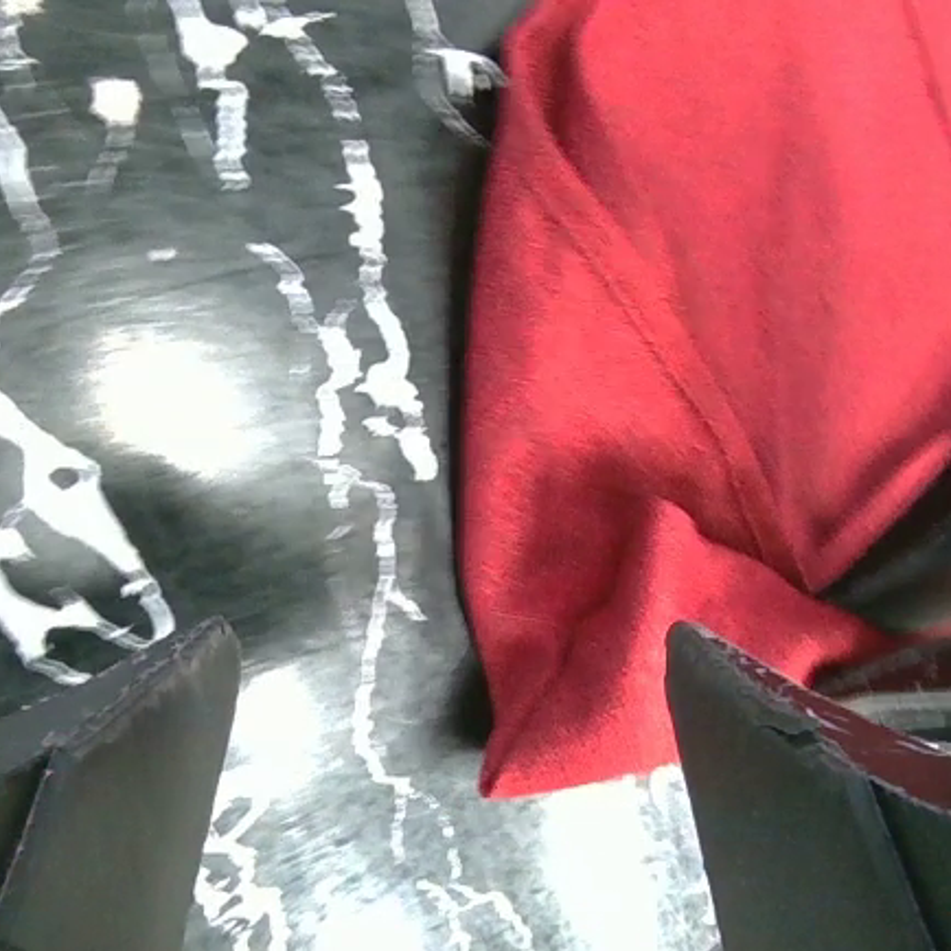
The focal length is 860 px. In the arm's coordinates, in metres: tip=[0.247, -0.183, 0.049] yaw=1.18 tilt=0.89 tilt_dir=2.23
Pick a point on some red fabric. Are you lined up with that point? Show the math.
Red fabric: at (768, 261)
Where the gripper would land, going straight down: (359, 602)
Offset right in the picture ≈ 0.110 m
Offset up in the picture ≈ 0.082 m
Picture right, in the arm's axes = (cos(yaw), sin(yaw)) = (cos(1.18), sin(1.18)) = (0.381, 0.925)
Picture up, in the arm's axes = (-sin(yaw), cos(yaw)) = (-0.925, 0.381)
Move = offset right × picture right + offset up × picture up = 0.110 × (0.381, 0.925) + 0.082 × (-0.925, 0.381) = (-0.034, 0.133) m
Target = tip + move = (0.247, -0.183) + (-0.034, 0.133) = (0.213, -0.050) m
Distance to move = √((-0.034)² + 0.133²) = 0.137 m
Lined up (within 0.02 m)? 0.137 ≥ 0.02, so no
